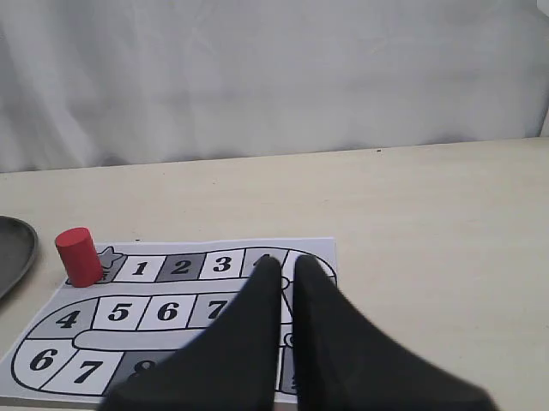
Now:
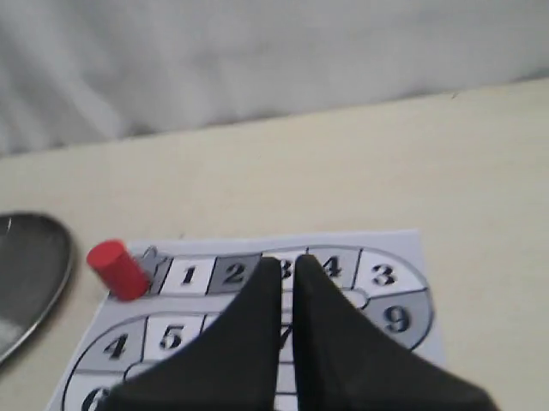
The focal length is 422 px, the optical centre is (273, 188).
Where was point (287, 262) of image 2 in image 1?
[227, 258]
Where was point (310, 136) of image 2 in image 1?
[260, 172]
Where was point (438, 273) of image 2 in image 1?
[348, 268]
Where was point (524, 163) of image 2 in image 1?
[425, 197]
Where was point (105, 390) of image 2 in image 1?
[53, 351]
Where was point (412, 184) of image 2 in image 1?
[337, 208]
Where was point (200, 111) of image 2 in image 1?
[166, 148]
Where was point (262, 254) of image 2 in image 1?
[206, 253]
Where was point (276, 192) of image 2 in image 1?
[225, 210]
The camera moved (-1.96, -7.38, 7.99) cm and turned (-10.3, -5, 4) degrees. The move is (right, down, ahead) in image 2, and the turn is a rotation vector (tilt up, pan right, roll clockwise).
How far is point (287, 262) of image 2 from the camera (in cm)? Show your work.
Same point in image 1: (227, 258)
Lens distortion: small
Without the rotation = (227, 258) rotated by (10.3, 5, -4) degrees = (267, 183)
Parallax in y = 183 - 262 = -79 px
Pixels from centre = 183 - 188 = -5 px
Depth = (focal length * move down - pixels from centre * move ahead) / parallax = (422 * (-7.38) - (-5) * 7.99) / (-79) = (-3114.36 - (-39.95)) / (-79) = -3074.41 / (-79) = 38.9 cm
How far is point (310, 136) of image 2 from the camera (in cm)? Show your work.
Same point in image 1: (260, 172)
Lens distortion: small
Without the rotation = (260, 172) rotated by (10.3, 5, -4) degrees = (293, 94)
Parallax in y = 94 - 136 = -42 px
Pixels from centre = 94 - 188 = -94 px
Depth = (focal length * move down - pixels from centre * move ahead) / parallax = (422 * (-7.38) - (-94) * 7.99) / (-42) = (-3114.36 - (-751.06)) / (-42) = -2363.3 / (-42) = 56.3 cm
